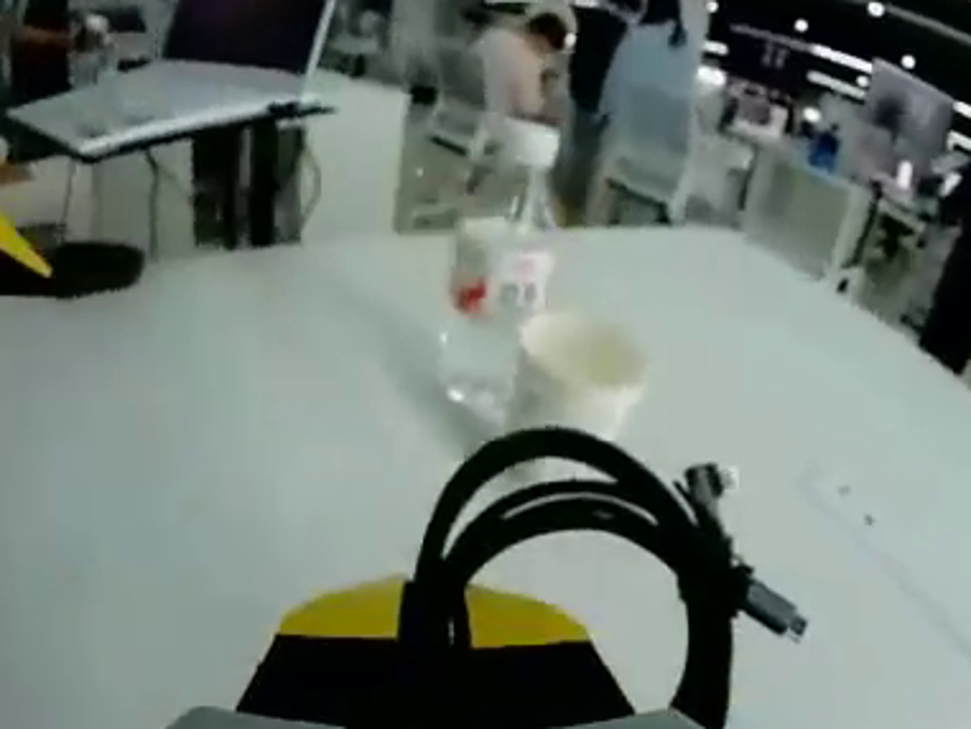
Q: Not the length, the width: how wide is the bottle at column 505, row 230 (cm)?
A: 5.4
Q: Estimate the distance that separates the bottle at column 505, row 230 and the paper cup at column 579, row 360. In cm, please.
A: 8.1
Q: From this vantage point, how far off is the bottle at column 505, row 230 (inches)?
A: 11.3
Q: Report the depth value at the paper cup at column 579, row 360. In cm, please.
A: 28.1
